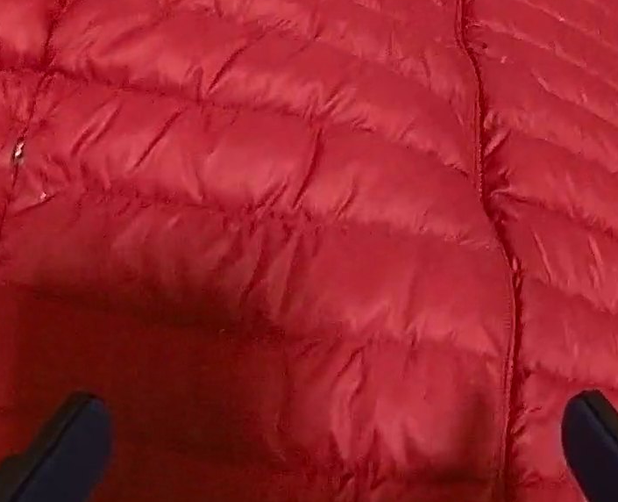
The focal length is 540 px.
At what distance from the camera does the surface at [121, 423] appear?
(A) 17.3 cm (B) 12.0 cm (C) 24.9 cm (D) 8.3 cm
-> (B) 12.0 cm
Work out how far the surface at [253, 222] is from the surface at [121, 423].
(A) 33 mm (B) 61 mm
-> (B) 61 mm
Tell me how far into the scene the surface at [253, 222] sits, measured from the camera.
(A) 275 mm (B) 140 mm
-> (B) 140 mm
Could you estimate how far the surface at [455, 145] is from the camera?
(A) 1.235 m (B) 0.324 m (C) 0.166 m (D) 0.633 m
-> (C) 0.166 m
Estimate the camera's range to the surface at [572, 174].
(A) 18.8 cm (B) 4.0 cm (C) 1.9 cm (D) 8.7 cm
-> (A) 18.8 cm
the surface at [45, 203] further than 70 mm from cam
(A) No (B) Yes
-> (B) Yes
